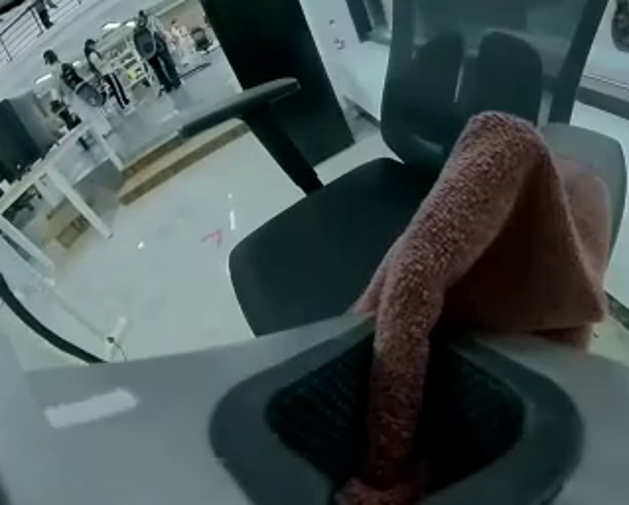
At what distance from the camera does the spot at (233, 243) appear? 158.5 cm
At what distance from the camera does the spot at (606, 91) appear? 43.1 cm
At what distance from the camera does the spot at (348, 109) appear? 179.9 cm
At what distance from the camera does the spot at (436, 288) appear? 8.1 cm
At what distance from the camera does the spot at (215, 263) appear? 155.9 cm
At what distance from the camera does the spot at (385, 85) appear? 61.1 cm
